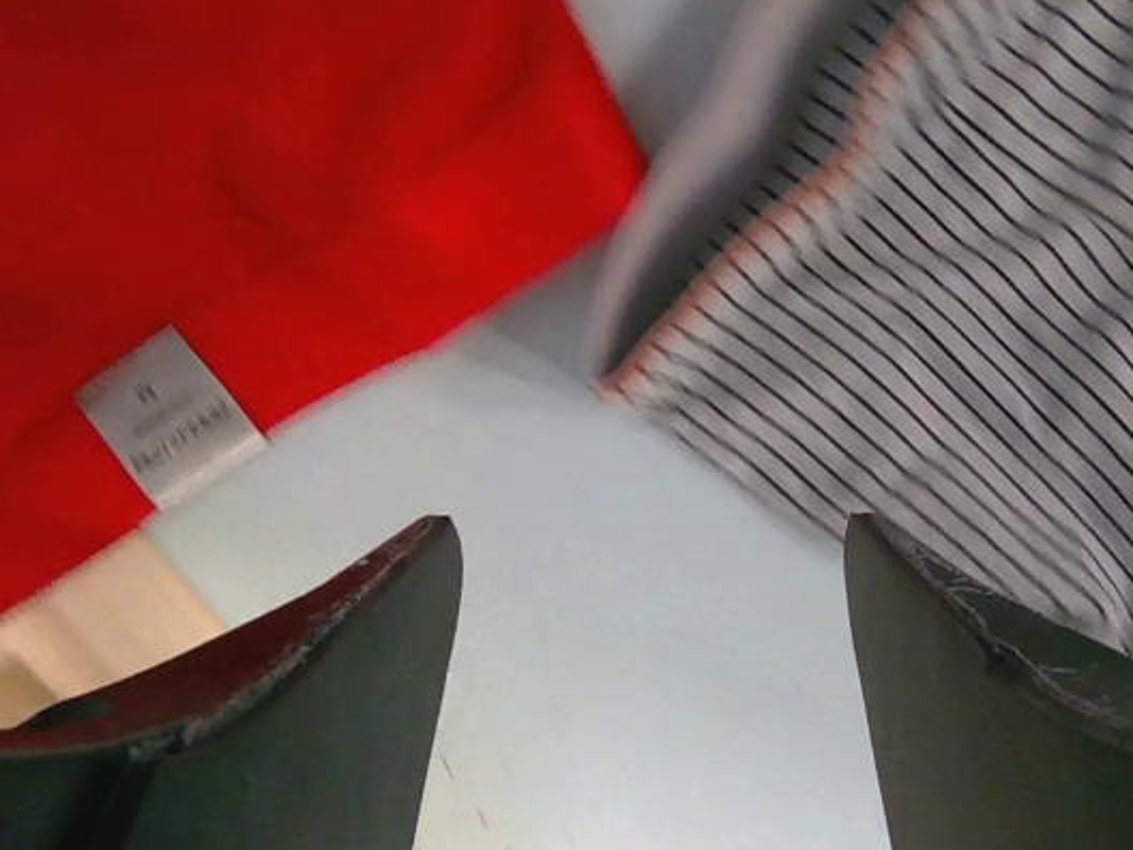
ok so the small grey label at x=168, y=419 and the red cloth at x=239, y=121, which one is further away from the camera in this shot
I'd go with the small grey label.
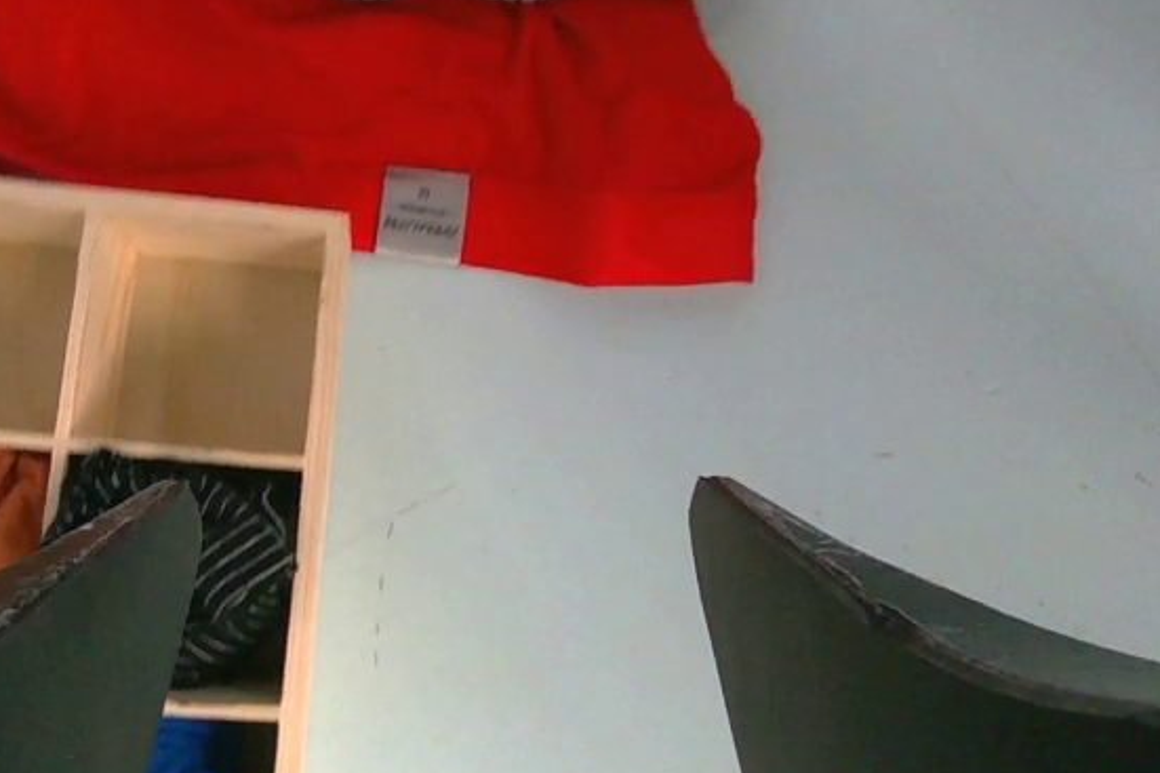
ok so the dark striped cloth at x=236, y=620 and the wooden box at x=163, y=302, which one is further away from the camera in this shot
I'd go with the wooden box.
